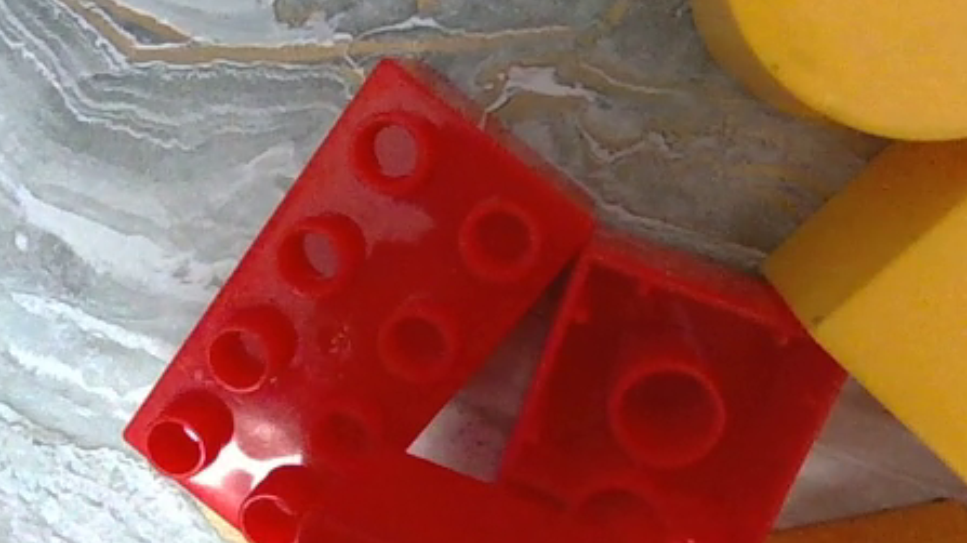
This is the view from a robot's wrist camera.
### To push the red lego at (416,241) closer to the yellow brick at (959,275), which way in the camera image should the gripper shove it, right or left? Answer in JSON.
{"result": "right"}

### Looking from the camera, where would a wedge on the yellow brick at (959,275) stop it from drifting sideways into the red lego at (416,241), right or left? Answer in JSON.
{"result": "left"}

